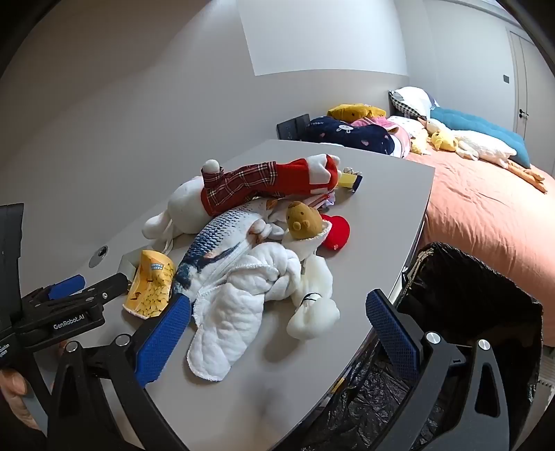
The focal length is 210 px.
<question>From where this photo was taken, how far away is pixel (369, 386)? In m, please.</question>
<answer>About 0.189 metres from the camera.</answer>
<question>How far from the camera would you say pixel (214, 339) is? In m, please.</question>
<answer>0.163 metres, roughly.</answer>
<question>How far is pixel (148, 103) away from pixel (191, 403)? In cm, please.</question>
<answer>Somewhere around 53.1 centimetres.</answer>
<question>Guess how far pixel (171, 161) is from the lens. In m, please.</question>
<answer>Roughly 0.447 metres from the viewpoint.</answer>
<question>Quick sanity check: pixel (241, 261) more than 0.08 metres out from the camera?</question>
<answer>yes</answer>
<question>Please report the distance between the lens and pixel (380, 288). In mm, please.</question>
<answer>Looks like 195 millimetres.</answer>
